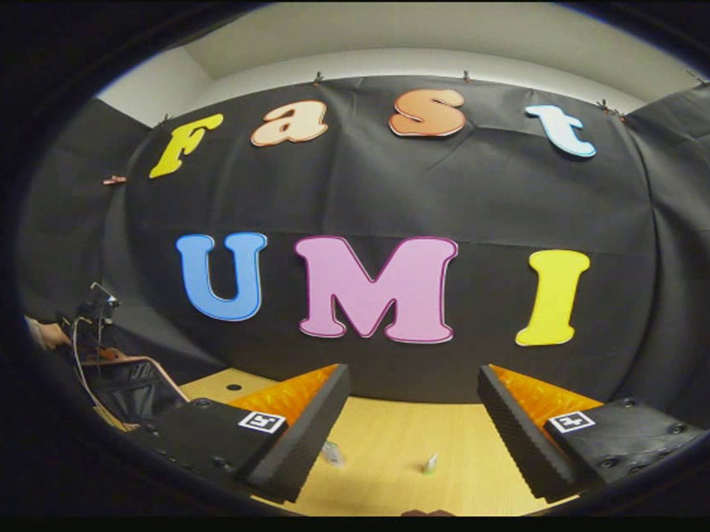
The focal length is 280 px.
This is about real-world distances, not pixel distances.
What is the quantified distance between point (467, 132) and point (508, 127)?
12.0 cm

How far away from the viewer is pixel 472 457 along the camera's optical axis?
1.399 ft

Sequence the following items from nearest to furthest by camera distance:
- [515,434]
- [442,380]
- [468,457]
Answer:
[515,434], [468,457], [442,380]

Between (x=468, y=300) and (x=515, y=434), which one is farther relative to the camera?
(x=468, y=300)

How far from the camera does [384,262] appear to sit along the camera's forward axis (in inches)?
23.73

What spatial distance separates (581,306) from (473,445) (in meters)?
0.50

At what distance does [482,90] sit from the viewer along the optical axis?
55.4cm

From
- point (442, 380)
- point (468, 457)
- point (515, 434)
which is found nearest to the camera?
point (515, 434)

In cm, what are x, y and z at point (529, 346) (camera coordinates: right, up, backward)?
(43.3, -24.0, -54.2)

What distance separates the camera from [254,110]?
0.68 m

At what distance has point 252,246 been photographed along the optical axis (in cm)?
69.0

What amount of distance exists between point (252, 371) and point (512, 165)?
1.02m

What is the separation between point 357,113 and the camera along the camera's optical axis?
62.3 centimetres

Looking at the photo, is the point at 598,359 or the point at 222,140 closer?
the point at 598,359

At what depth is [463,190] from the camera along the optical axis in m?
0.56

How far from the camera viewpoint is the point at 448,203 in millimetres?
568

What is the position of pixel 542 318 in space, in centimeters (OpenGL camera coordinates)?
(44.9, -14.9, -52.1)

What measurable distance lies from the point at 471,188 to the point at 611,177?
45.7 cm

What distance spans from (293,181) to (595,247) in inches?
31.82

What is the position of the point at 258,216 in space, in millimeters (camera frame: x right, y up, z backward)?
(-266, 149, -681)

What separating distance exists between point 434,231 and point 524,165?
307mm

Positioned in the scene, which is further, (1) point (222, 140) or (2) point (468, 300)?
(1) point (222, 140)

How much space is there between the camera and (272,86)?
736mm
